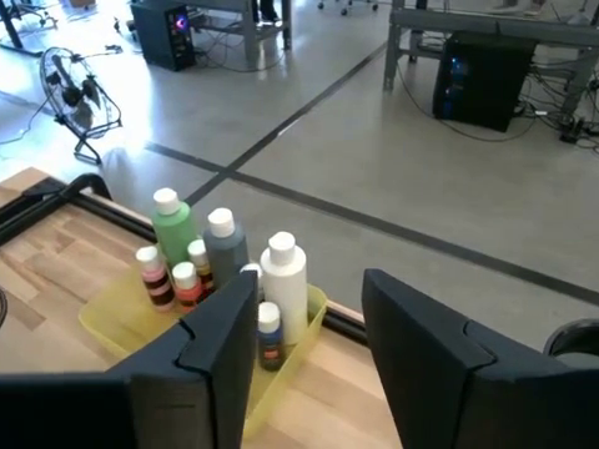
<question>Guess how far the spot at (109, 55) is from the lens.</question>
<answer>Approx. 12 ft.</answer>
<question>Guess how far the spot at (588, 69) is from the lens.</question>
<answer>Approx. 8 ft.</answer>
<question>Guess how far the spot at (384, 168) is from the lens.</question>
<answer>Approx. 7 ft.</answer>
